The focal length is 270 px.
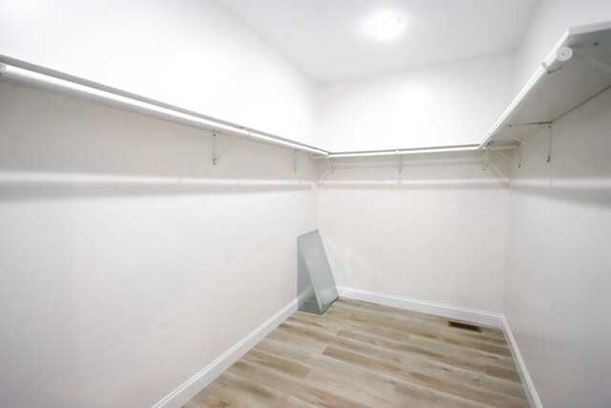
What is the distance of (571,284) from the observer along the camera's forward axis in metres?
1.27

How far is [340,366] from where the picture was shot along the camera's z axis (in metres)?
2.09

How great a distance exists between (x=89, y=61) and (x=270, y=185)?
154 cm

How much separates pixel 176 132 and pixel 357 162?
6.96 ft

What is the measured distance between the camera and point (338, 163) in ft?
10.9

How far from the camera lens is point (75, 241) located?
120 centimetres

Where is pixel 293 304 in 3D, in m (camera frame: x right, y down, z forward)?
(-0.13, 1.10, 2.96)

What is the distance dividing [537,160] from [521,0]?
1.07 m

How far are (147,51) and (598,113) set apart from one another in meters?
2.14

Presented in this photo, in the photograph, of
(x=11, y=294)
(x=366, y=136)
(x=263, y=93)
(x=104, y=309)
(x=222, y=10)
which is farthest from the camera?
(x=366, y=136)

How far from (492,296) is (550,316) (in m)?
1.36

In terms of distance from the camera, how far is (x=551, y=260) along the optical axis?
1.50m

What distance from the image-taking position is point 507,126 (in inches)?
67.6

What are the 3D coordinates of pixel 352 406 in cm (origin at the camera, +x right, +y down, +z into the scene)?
(30, 129, 171)

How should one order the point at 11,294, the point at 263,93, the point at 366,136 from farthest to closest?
the point at 366,136 > the point at 263,93 > the point at 11,294

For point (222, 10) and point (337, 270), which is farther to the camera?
point (337, 270)

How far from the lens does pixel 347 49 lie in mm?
2494

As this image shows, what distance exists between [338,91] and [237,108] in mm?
1638

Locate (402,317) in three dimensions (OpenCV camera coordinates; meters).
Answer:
(1.03, 1.21, 2.86)

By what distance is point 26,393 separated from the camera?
3.49ft

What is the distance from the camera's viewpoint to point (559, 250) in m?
1.40

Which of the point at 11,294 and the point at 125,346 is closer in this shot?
the point at 11,294

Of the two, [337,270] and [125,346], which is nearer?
[125,346]
